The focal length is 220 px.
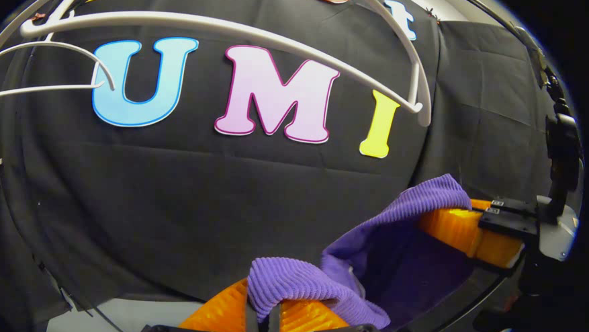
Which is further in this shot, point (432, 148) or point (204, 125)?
point (432, 148)

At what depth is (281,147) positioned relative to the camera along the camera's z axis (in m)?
0.599

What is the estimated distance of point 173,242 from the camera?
0.582m

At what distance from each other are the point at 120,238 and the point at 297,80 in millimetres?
824

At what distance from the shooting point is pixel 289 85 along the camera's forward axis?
561mm

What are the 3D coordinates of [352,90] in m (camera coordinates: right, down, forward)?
(0.188, -0.269, 0.624)

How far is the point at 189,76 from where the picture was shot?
0.464 meters

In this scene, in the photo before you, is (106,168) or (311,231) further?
(311,231)

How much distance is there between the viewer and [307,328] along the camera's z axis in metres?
0.072

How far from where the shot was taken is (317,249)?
2.514 feet

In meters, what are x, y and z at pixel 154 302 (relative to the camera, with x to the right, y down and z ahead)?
(-0.711, 0.823, 0.730)

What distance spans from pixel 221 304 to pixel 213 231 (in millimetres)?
587

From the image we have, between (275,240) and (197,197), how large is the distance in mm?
315

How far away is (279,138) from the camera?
1.933 feet

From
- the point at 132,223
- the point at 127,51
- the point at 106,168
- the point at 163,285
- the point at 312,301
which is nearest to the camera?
the point at 312,301

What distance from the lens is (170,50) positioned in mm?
420

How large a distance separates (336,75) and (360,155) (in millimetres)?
300

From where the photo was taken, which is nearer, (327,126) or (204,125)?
(204,125)

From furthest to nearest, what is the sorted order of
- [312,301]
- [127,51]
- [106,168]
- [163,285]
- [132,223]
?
1. [163,285]
2. [132,223]
3. [106,168]
4. [127,51]
5. [312,301]

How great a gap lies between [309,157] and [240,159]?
0.660ft

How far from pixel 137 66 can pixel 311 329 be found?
66.2 cm

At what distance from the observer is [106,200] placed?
463mm

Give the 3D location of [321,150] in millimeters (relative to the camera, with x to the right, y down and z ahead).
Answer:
(82, -54, 643)
